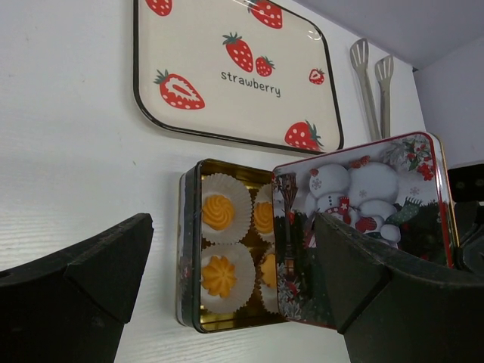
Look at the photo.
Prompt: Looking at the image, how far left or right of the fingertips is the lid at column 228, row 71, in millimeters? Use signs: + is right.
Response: -16

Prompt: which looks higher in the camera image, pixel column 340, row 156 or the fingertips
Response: pixel column 340, row 156

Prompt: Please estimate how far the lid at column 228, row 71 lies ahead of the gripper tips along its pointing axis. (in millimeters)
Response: 308

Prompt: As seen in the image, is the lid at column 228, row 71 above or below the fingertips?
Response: above

